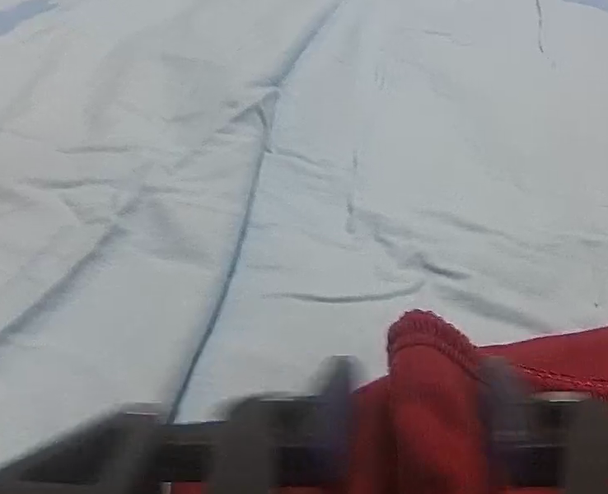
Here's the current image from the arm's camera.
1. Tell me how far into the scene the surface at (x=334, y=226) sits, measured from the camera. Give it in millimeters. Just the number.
260
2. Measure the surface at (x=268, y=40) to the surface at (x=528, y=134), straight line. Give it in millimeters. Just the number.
180
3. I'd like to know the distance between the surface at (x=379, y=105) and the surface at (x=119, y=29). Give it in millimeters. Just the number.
217
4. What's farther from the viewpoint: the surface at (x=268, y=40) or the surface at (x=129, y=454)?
surface at (x=268, y=40)
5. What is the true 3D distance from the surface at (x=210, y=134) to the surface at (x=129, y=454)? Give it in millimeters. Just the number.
223
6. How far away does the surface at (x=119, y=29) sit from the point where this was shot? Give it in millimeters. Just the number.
425
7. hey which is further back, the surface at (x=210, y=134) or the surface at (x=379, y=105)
surface at (x=379, y=105)
